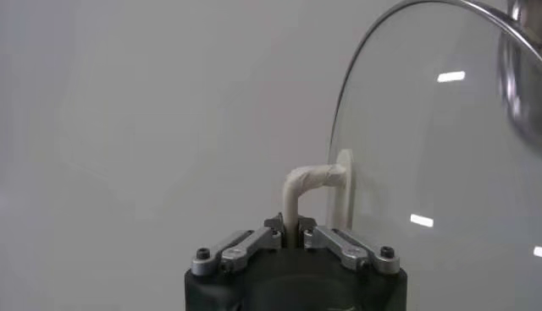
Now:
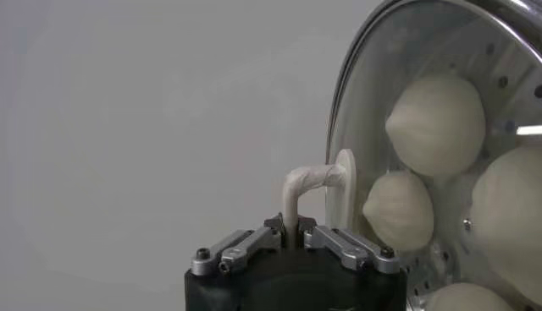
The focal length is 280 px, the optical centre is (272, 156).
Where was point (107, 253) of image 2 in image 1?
[254, 126]
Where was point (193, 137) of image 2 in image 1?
[348, 32]
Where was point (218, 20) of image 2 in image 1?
out of view
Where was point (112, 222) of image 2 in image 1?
[263, 100]
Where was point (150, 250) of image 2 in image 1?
[289, 131]
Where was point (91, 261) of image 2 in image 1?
[241, 131]
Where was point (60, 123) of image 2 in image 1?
[241, 11]
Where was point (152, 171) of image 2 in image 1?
[305, 60]
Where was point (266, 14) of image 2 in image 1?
out of view
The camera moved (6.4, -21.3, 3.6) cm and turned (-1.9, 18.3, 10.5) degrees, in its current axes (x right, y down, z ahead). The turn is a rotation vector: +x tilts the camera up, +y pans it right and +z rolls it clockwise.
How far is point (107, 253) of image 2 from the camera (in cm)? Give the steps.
In image 1: (254, 126)
Lens distortion: small
Corrected for the turn = (254, 126) rotated by (1.9, -18.3, -10.5) degrees = (152, 127)
Shift in y = 127 - 253 = -126 px
Pixels from centre = 127 - 156 = -29 px
Depth = (focal length * move down - pixels from centre * move ahead) / shift = (280 * (-21.3) - (-29) * 3.6) / (-126) = (-5964 - (-104.4)) / (-126) = -5859.6 / (-126) = 46.5 cm
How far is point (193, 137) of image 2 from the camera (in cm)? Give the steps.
In image 1: (348, 32)
Lens distortion: small
Corrected for the turn = (348, 32) rotated by (1.9, -18.3, -10.5) degrees = (233, 20)
Shift in y = 20 - 137 = -117 px
Pixels from centre = 20 - 156 = -136 px
Depth = (focal length * move down - pixels from centre * move ahead) / shift = (280 * (-21.3) - (-136) * 3.6) / (-117) = (-5964 - (-489.6)) / (-117) = -5474.4 / (-117) = 46.8 cm
